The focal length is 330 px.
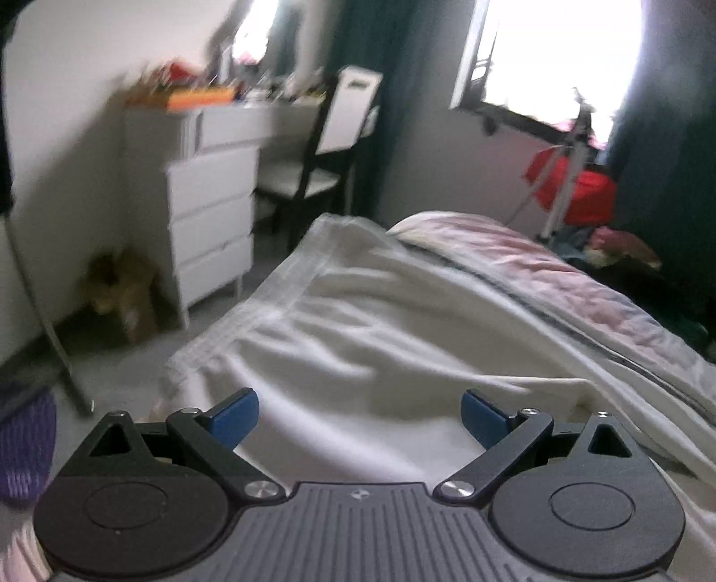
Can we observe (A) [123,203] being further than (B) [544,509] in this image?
Yes

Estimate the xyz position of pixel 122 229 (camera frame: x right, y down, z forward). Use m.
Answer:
(-0.993, -0.342, 1.088)

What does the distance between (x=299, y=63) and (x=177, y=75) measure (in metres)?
0.865

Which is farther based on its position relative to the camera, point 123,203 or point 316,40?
point 316,40

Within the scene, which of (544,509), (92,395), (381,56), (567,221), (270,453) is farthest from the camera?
(381,56)

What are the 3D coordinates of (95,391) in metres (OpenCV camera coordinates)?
(-0.908, 0.271, 0.838)

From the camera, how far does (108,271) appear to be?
1.054 metres

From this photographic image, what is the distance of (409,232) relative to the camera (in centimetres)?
62.4

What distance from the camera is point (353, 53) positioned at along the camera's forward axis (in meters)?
1.494

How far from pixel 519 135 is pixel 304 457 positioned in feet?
5.920

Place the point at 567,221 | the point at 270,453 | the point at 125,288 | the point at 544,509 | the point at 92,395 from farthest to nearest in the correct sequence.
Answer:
the point at 567,221 > the point at 125,288 > the point at 92,395 > the point at 270,453 > the point at 544,509

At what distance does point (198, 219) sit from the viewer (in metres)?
0.993

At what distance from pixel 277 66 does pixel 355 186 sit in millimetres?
885

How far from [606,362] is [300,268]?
1.515ft

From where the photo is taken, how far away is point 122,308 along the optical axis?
0.944m

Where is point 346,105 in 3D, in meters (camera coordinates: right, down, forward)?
(-0.060, -0.821, 1.141)

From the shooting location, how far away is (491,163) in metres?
1.576

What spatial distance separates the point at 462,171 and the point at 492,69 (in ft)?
2.172

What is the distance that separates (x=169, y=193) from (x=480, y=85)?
5.378ft

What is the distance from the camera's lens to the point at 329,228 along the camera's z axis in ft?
1.482

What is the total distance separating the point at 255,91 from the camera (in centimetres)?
118.4

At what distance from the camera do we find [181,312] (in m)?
1.118

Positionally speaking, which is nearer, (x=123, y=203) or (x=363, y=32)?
(x=123, y=203)
